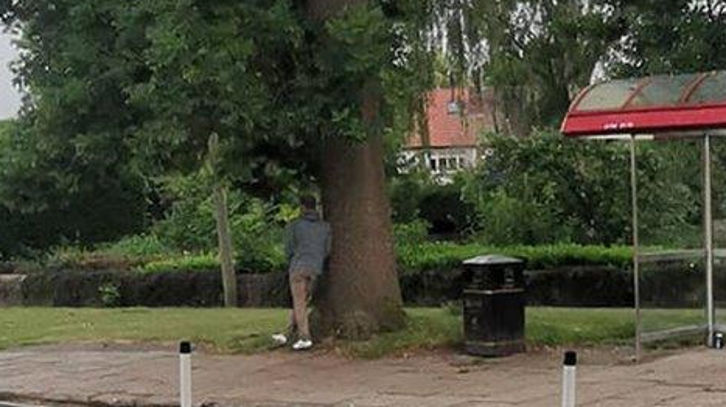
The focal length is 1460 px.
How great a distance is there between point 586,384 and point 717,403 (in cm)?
186

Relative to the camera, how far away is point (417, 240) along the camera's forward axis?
28.2 metres

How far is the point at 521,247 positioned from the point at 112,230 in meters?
13.4

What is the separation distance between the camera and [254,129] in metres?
16.5

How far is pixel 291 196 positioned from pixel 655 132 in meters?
7.38

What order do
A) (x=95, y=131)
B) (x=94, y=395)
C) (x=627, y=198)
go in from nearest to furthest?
(x=94, y=395) → (x=95, y=131) → (x=627, y=198)

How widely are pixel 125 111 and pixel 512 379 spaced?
21.7 ft

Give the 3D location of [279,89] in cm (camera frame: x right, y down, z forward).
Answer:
(-94, -129, 1686)

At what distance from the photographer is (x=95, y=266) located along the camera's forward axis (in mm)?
30226

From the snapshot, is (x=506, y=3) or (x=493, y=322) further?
(x=506, y=3)

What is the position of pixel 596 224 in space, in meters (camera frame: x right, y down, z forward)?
(4.20, 0.37, 26.15)

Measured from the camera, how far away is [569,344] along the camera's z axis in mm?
17444

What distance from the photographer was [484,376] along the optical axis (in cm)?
1529

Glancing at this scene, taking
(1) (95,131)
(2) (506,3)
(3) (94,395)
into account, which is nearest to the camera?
(3) (94,395)

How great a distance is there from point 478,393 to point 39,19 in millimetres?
8095

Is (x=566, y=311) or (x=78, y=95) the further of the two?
(x=566, y=311)

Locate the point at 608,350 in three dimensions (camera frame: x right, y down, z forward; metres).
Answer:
(2.86, 1.71, 16.83)

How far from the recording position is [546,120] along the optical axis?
3279cm

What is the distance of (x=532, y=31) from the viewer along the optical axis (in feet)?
104

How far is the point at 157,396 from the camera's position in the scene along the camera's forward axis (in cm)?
1544

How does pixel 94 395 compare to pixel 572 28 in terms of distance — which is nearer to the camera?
pixel 94 395

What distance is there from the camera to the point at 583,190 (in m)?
26.1

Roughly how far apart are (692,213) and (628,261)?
602 centimetres
